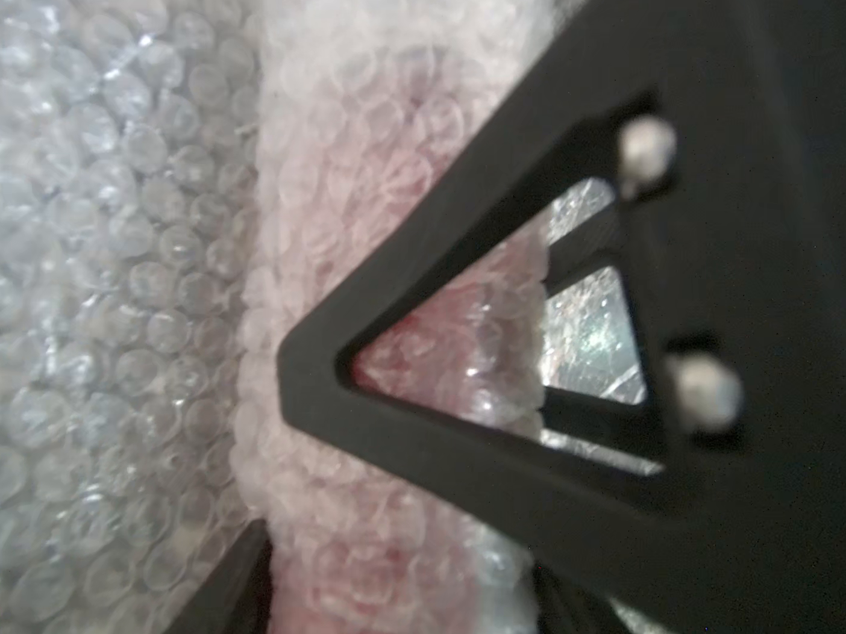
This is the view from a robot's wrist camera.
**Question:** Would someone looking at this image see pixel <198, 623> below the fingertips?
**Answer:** Yes.

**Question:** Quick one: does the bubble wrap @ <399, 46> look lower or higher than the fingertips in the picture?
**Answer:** Higher.

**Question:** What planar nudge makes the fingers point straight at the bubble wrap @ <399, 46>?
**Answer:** 1mm to the right; 95mm up.

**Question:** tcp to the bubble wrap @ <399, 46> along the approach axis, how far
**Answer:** 20mm.

